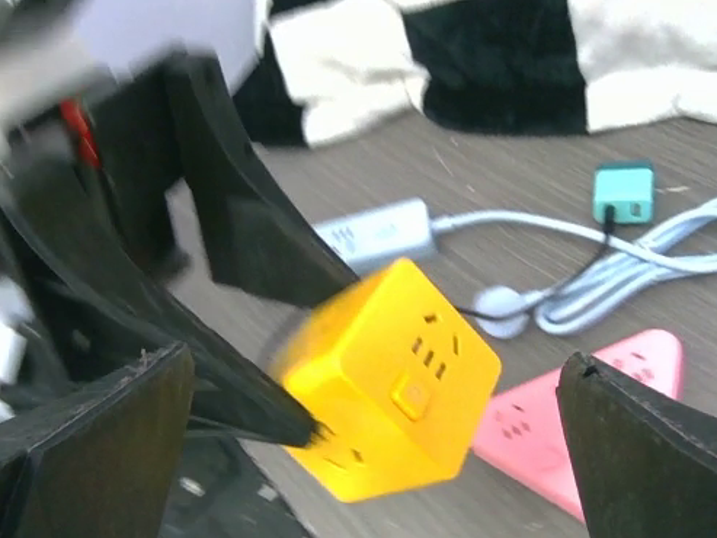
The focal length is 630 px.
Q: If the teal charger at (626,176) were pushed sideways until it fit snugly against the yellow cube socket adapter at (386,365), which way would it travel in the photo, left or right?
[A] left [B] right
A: A
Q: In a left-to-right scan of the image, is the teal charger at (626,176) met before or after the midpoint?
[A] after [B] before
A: A
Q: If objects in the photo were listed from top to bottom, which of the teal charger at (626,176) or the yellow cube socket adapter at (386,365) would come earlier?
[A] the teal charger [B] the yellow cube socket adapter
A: A
